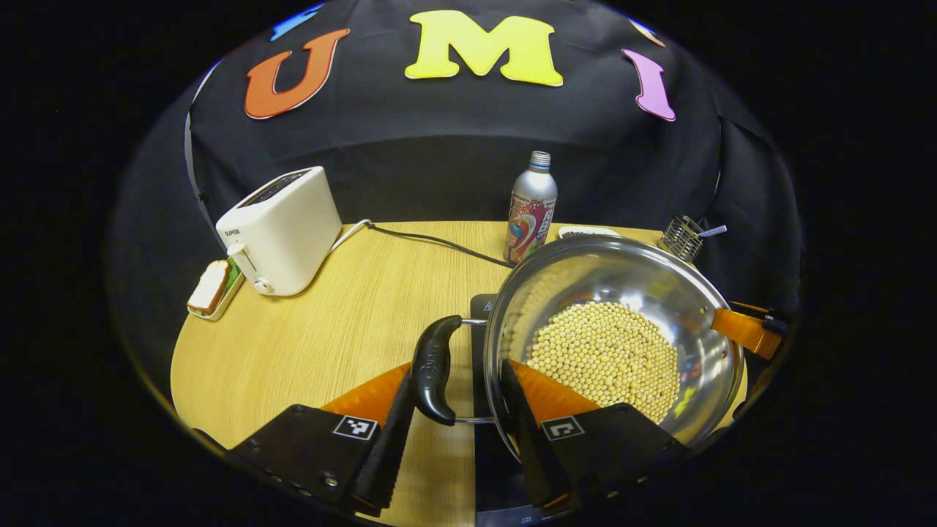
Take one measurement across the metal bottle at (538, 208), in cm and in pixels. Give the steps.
Physical size ≈ 5.7 cm
Opposite edges: (510, 204), (554, 211)
Apparent size = sqrt((554 - 510)^2 + (211 - 204)^2) = 45 px
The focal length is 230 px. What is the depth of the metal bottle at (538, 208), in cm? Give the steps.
Depth = focal length * physical size / apparent size = 230 * 5.7 / 45 = 29.1 cm
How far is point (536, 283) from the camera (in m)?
0.186
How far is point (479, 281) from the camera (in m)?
0.329
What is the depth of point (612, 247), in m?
0.198
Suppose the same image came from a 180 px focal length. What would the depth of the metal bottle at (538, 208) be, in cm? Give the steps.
Depth = focal length * physical size / apparent size = 180 * 5.7 / 45 = 22.8 cm
